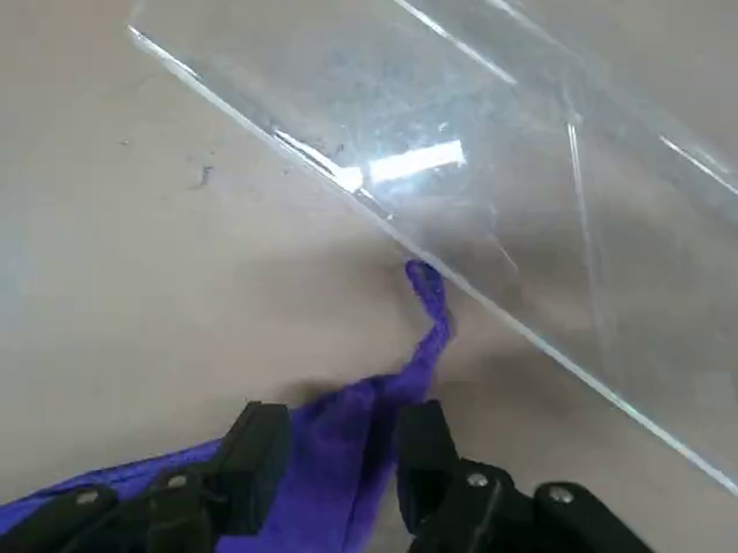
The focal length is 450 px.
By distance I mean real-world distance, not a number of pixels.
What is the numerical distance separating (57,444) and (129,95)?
168mm

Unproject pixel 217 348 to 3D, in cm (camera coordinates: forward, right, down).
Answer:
(19.7, -6.9, 3.0)

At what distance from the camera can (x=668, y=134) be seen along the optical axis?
6.41 inches

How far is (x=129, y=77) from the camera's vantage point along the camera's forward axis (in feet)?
0.604

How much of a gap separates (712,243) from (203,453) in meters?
0.227

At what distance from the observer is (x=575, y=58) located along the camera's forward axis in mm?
163

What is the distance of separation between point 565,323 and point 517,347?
21mm

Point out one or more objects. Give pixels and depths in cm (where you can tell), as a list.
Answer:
- clear rack (555, 173)
- towel (345, 438): 19.1 cm

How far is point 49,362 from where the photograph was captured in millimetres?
208

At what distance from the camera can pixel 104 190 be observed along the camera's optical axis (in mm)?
193

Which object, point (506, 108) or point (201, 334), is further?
point (201, 334)

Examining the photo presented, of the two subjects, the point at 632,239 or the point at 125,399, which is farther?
the point at 125,399

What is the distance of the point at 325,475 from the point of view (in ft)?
0.633

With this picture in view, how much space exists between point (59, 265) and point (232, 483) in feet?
0.513

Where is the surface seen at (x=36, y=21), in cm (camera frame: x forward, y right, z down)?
(18.6, -14.1, -10.9)

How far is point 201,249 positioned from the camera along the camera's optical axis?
7.54 inches

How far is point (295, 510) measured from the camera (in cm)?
19.7

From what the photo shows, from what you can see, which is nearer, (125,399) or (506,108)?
(506,108)
